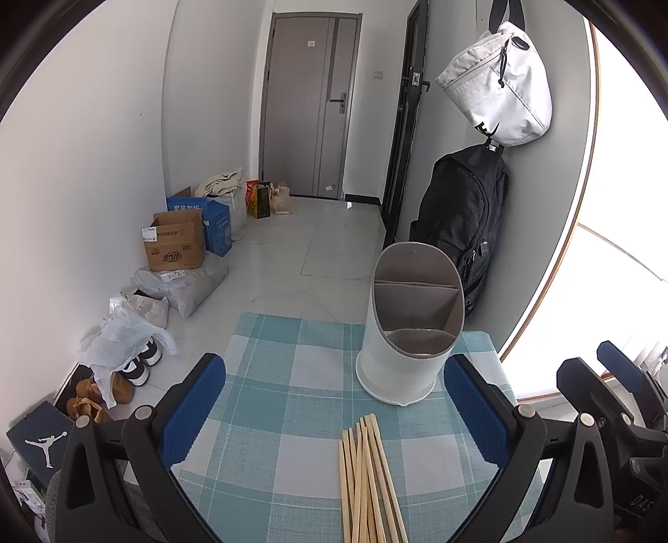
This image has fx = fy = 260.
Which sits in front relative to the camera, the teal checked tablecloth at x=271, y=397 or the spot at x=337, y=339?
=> The teal checked tablecloth at x=271, y=397
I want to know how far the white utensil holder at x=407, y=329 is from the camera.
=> 0.9 ft
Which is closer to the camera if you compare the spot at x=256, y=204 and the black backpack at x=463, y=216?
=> The black backpack at x=463, y=216
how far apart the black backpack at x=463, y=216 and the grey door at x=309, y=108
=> 7.2 ft
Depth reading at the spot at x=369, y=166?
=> 7.5 ft
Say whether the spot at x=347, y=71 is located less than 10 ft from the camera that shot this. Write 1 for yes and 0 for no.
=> 1
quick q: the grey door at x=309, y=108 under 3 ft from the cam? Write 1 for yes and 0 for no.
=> 0
